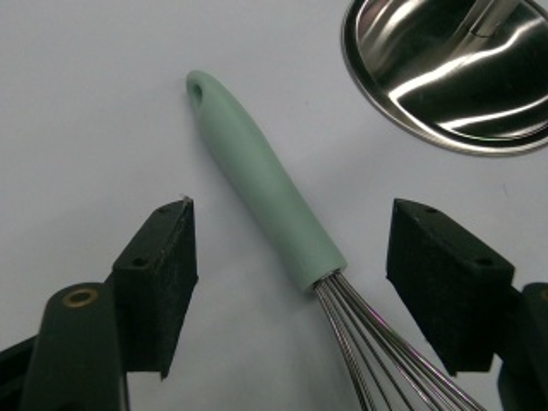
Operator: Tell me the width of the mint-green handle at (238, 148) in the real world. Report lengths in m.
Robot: 0.022 m
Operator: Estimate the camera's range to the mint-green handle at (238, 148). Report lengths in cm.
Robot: 16.8 cm
